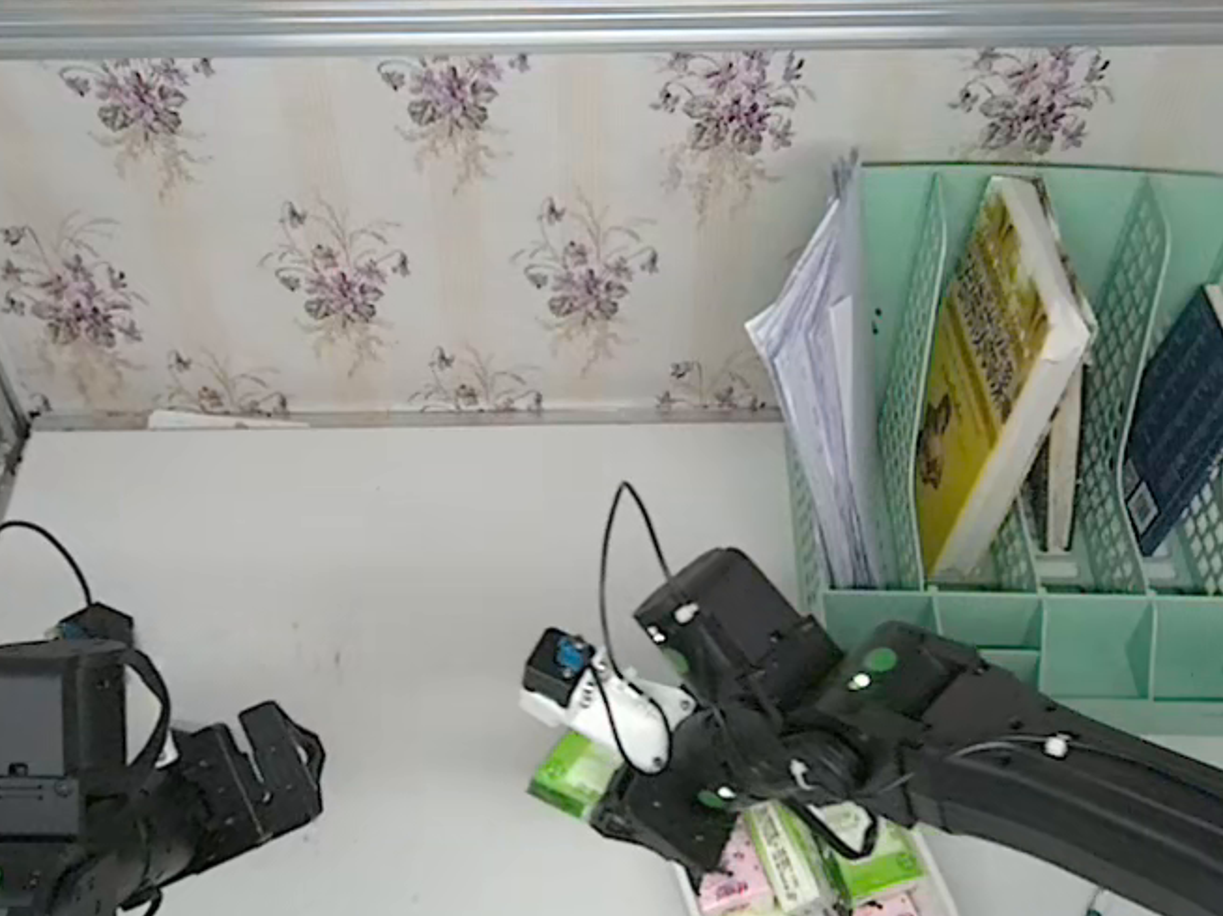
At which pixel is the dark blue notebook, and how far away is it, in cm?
(1197, 397), 106.1 cm
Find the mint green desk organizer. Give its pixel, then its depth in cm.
(1076, 584), 111.6 cm
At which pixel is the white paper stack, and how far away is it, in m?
(810, 329), 0.879 m
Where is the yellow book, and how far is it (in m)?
(1014, 328), 0.961 m
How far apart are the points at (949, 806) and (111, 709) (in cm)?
36.7
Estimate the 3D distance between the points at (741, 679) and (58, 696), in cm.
30.7
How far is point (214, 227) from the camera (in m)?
1.120
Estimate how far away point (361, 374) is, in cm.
123.7
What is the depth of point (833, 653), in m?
0.666
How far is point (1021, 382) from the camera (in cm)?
94.5
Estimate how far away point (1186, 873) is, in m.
0.500
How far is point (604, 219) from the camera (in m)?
1.127
